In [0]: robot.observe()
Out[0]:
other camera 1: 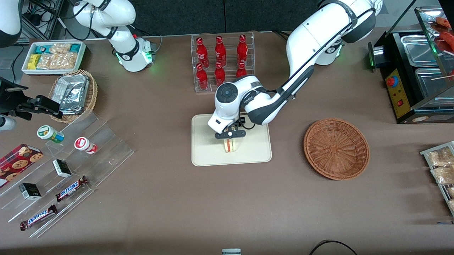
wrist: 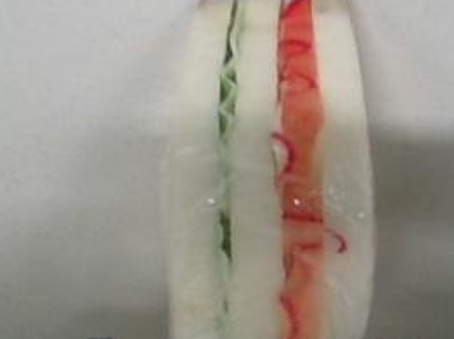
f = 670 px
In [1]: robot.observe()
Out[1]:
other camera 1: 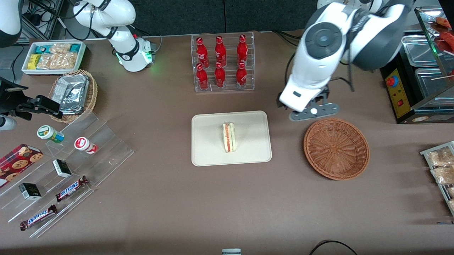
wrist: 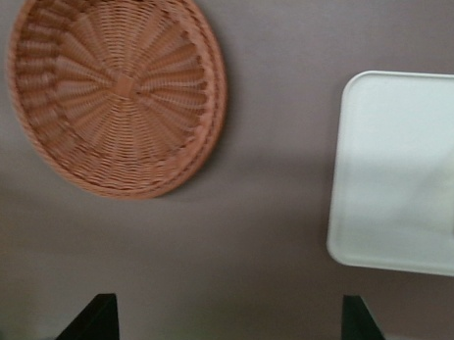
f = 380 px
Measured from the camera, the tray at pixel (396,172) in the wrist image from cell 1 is 48.3 centimetres away.
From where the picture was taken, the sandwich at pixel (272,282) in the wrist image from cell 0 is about 14.6 centimetres away.
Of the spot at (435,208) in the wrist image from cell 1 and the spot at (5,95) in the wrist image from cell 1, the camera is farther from the spot at (5,95) in the wrist image from cell 1.
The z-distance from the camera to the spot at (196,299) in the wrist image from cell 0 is 14.9 centimetres.
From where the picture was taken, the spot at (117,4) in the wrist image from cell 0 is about 21.4 centimetres away.
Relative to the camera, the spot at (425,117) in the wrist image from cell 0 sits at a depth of 21.2 centimetres.
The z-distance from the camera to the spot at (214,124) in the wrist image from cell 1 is 46.7 centimetres.
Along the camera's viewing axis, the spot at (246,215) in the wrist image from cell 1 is 55.0 centimetres out.
